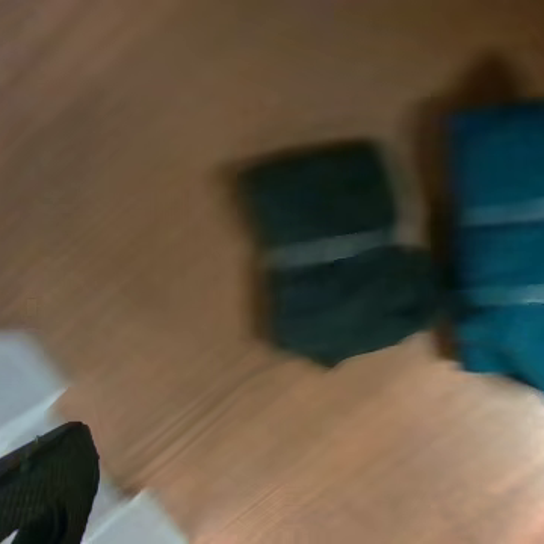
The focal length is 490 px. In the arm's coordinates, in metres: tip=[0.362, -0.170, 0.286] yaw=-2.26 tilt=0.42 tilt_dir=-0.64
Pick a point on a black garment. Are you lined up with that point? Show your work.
Black garment: at (355, 293)
Spot straight below the gripper: (339, 315)
Error right in the picture ≈ 0.011 m
Error up in the picture ≈ 0.016 m
Picture right, in the arm's axes = (cos(yaw), sin(yaw)) = (cos(-2.26), sin(-2.26)) = (-0.636, -0.772)
Picture up, in the arm's axes = (-sin(yaw), cos(yaw)) = (0.772, -0.636)
Move = error right · picture right + error up · picture up = 0.011 · (-0.636, -0.772) + 0.016 · (0.772, -0.636) = (0.005, -0.019) m
New position = tip + move = (0.362, -0.170) + (0.005, -0.019) = (0.367, -0.189) m
Length of the move = √(0.005² + (-0.019)²) = 0.01965 m
Lined up (within 0.02 m)? 0.01965 < 0.02, so yes
